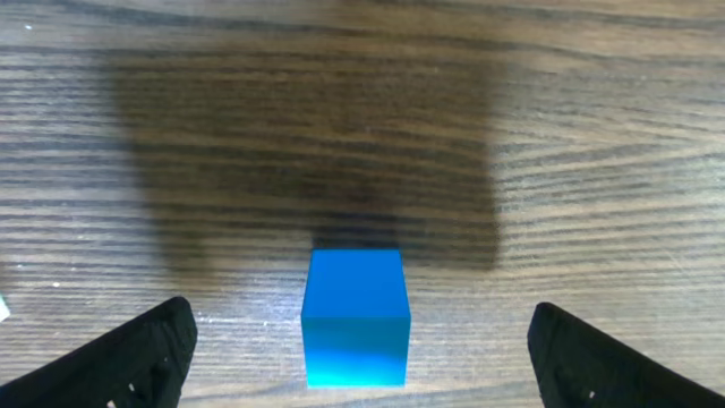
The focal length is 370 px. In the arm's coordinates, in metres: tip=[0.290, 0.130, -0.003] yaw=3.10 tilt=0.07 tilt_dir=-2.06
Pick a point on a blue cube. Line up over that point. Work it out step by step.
Blue cube: pixel (356, 311)
Spot straight below the gripper: (361, 321)
Gap right in the picture ~ -0.001 m
Gap up in the picture ~ 0.011 m
Picture right, in the arm's axes = (cos(yaw), sin(yaw)) = (cos(3.10), sin(3.10)) = (-0.999, 0.042)
Picture up, in the arm's axes = (-sin(yaw), cos(yaw)) = (-0.042, -0.999)
Move = gap right * picture right + gap up * picture up = -0.001 * (-0.999, 0.042) + 0.011 * (-0.042, -0.999) = (0.001, -0.011) m
Goal = tip + move = (0.290, 0.130) + (0.001, -0.011) = (0.291, 0.119) m
Length of the move = sqrt(0.001**2 + (-0.011)**2) = 0.011 m
Lined up already (within 0.02 m)? 0.011 < 0.02, so yes
